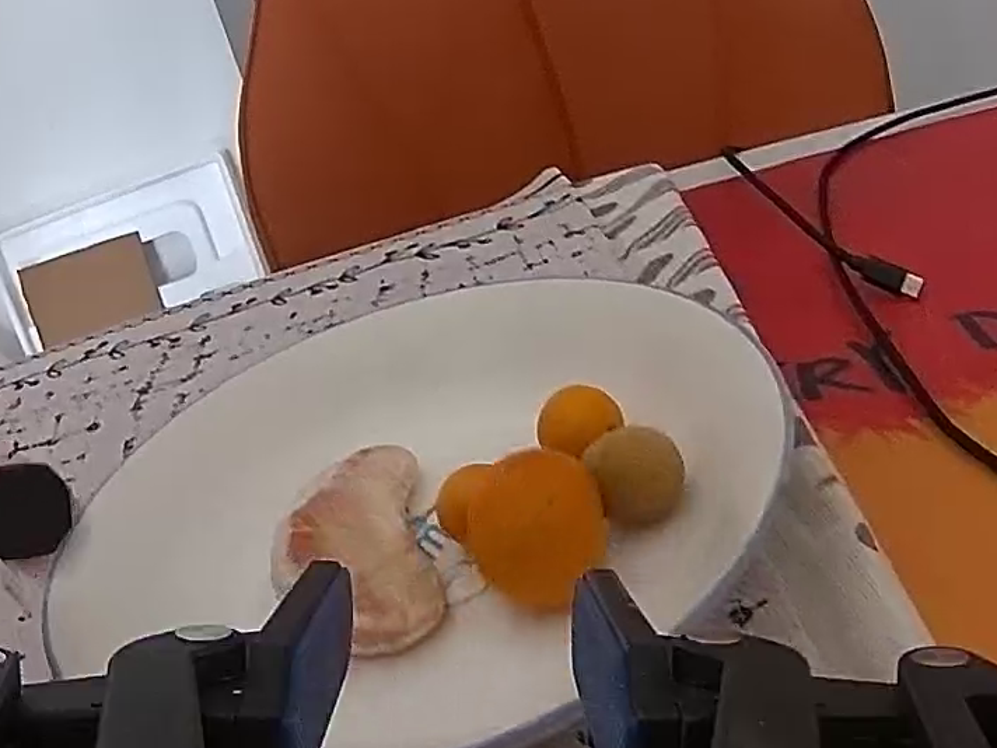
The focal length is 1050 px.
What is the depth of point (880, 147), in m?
0.476
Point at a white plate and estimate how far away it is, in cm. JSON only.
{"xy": [709, 325], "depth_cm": 29.0}
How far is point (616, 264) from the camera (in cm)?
41.7
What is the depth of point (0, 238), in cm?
173.0
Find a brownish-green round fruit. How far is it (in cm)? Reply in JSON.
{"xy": [635, 475], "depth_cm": 26.8}
